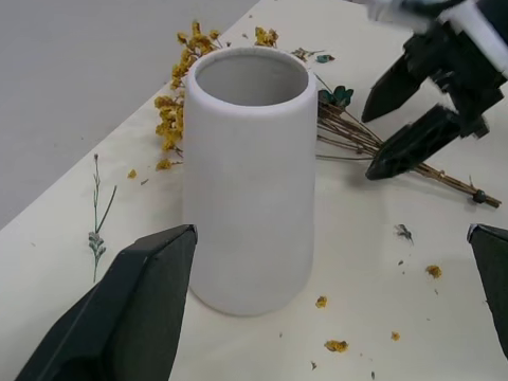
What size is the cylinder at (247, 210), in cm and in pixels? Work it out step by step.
Actual size ~ 14.3 cm
Edges: (245, 315), (252, 48)
Apparent size = sqrt((252 - 245)**2 + (315 - 48)**2) = 267 px
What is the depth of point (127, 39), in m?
0.462
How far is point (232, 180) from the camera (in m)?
0.179
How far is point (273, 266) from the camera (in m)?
0.219
